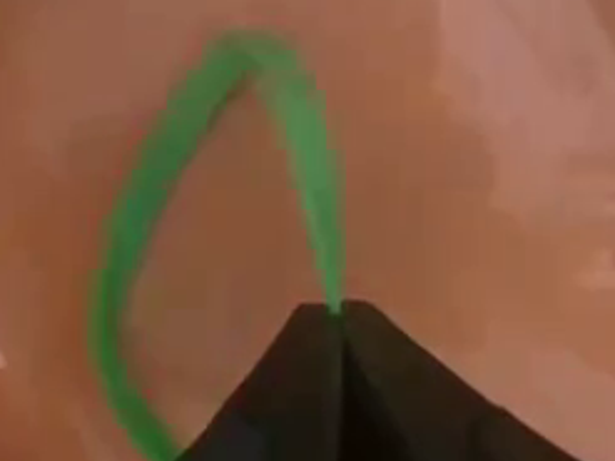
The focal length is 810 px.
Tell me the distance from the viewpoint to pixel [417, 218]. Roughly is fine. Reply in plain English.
Around 0.13m.
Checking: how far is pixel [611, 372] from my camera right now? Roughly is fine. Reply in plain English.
It's 0.13m away.
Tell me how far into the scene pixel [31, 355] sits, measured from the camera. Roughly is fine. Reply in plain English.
I'd say 0.13m.
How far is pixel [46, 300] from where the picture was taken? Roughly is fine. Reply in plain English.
About 0.13m.
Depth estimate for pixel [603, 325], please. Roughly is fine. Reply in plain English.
It's roughly 0.13m from the lens.
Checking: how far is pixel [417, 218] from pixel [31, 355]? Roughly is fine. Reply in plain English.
I get 0.07m.
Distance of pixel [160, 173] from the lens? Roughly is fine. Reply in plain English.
It's roughly 0.13m from the lens.
